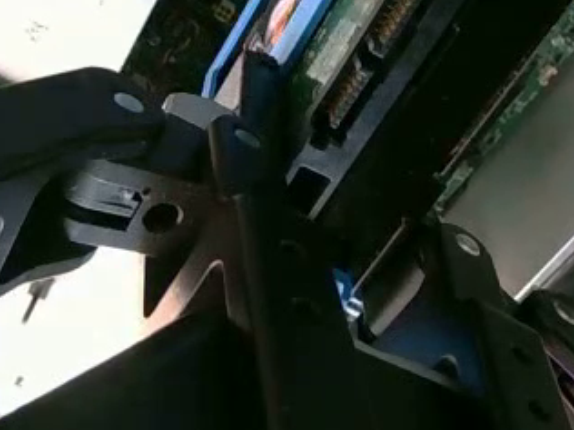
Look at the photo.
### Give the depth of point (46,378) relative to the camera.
64.1 centimeters

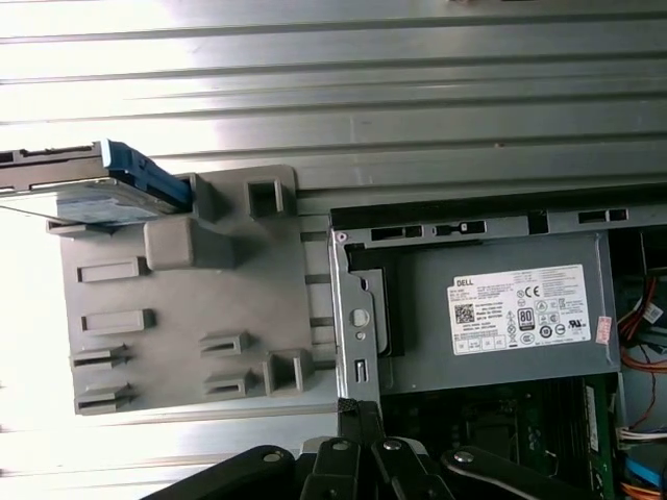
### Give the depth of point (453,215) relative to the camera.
21.6 centimeters

